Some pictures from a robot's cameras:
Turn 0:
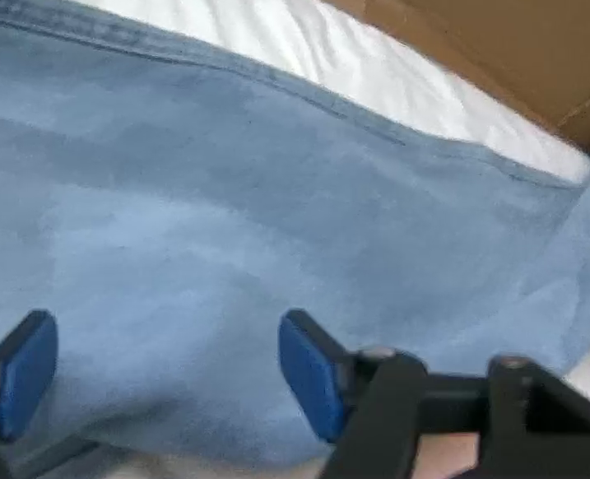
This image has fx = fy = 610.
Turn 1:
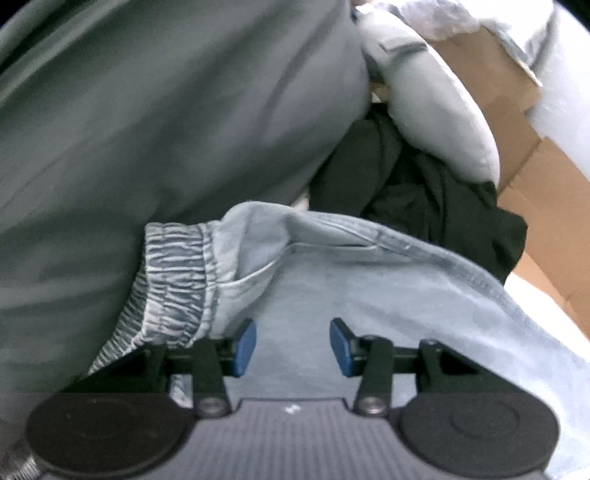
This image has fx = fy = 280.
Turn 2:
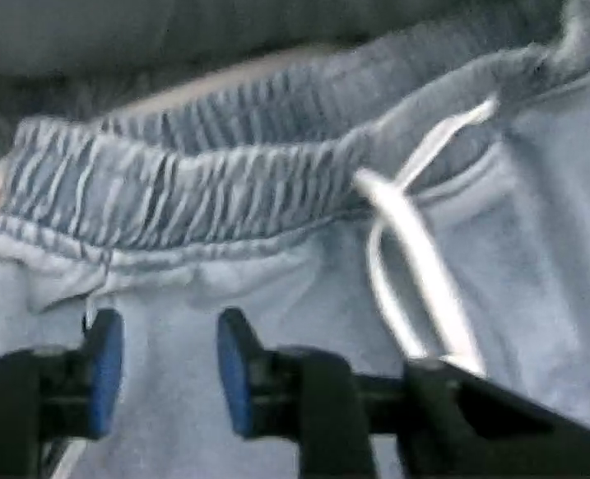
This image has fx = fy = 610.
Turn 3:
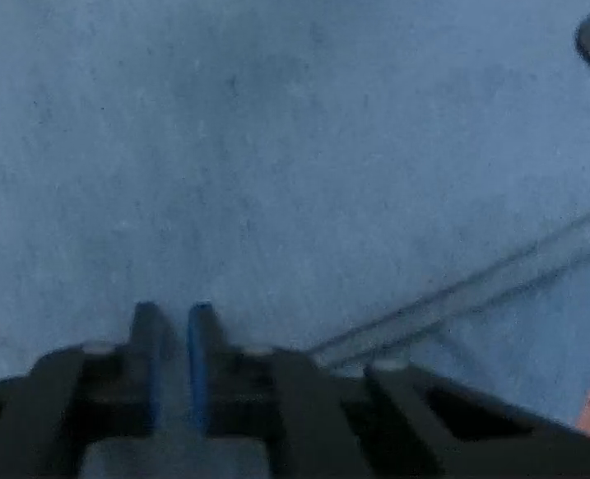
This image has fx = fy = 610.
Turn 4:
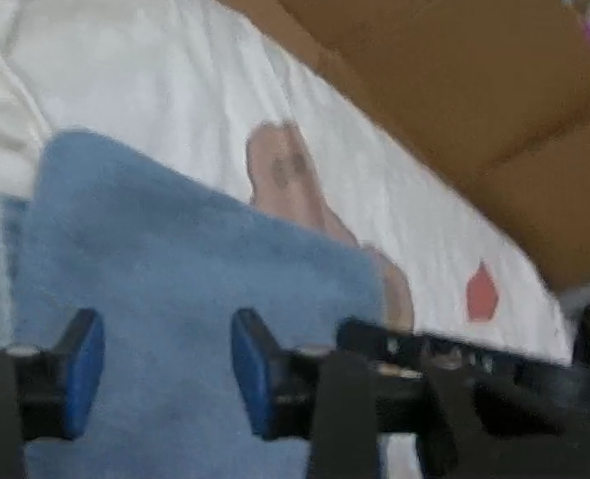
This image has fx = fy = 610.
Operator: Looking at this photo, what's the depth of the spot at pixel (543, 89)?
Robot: 56.7 cm
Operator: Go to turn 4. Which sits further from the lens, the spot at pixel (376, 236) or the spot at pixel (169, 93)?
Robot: the spot at pixel (376, 236)
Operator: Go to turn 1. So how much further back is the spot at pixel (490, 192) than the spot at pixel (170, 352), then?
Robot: 12.0 cm
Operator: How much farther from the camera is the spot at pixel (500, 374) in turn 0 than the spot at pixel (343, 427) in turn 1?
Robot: 4.6 cm
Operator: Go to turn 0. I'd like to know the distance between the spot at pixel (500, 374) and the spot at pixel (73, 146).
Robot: 20.8 cm
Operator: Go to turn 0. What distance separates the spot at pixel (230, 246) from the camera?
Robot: 27.0 cm
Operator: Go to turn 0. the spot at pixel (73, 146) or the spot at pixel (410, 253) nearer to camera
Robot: the spot at pixel (73, 146)
